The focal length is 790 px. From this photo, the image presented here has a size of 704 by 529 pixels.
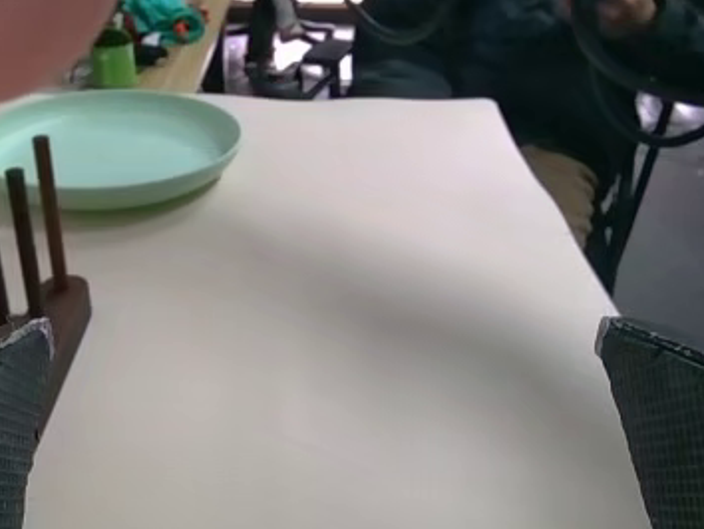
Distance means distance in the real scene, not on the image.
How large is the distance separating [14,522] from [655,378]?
0.244 feet

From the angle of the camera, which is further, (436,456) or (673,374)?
(436,456)

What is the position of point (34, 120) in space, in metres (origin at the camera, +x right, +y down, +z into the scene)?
(-0.256, -0.117, 0.609)

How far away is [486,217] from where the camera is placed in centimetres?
50.9

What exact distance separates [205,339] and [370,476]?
113 millimetres

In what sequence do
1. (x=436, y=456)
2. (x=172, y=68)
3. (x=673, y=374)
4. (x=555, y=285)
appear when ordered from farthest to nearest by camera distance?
(x=172, y=68) → (x=555, y=285) → (x=436, y=456) → (x=673, y=374)

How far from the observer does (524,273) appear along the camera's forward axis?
0.45 metres

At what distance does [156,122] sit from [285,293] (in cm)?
27.3

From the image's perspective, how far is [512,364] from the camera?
14.56 inches

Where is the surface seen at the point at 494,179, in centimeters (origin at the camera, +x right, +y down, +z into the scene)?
(9.8, -5.9, 56.7)

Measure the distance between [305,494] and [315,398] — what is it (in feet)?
0.19

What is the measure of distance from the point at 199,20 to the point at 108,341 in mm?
1175

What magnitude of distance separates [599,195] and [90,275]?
2.928ft

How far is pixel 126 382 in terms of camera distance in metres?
0.33

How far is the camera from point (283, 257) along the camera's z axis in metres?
0.44

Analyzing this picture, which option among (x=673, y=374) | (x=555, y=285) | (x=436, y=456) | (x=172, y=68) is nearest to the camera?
(x=673, y=374)

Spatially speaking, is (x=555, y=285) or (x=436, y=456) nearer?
(x=436, y=456)

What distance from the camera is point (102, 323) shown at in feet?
1.23

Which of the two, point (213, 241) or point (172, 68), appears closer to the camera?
point (213, 241)

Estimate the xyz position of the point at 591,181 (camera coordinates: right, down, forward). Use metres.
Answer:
(0.325, -0.113, 1.126)

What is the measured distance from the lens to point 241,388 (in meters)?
0.34

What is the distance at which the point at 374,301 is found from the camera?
410mm

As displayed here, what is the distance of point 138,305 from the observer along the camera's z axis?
38.9 centimetres
